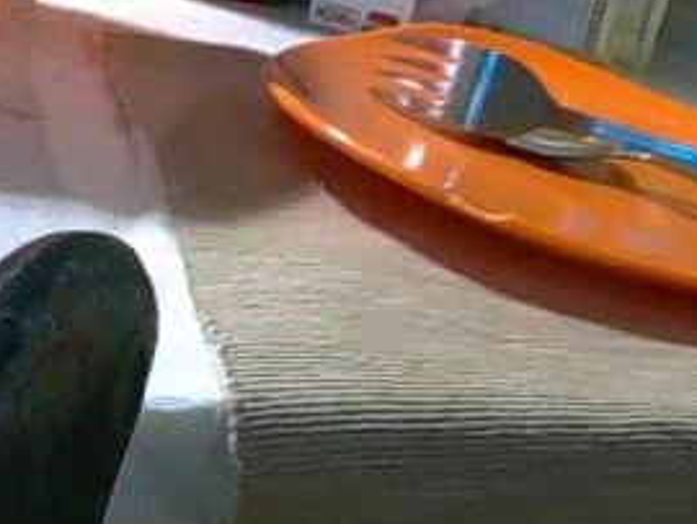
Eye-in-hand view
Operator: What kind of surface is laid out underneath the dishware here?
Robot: A beige ribbed woven placemat
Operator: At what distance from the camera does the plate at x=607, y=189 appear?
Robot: Roughly 318 mm
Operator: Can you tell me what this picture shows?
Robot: A shiny orange plate with a fork on it rests on a beige ribbed mat, with a dark rounded gripper finger at the lower left.
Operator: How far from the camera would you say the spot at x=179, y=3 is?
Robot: Roughly 456 mm
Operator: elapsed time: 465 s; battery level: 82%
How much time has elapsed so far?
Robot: 465 seconds
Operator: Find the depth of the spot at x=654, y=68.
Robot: Roughly 588 mm
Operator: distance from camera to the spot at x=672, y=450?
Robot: Roughly 193 mm
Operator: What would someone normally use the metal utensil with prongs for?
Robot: It is normally used for picking up food and eating it.
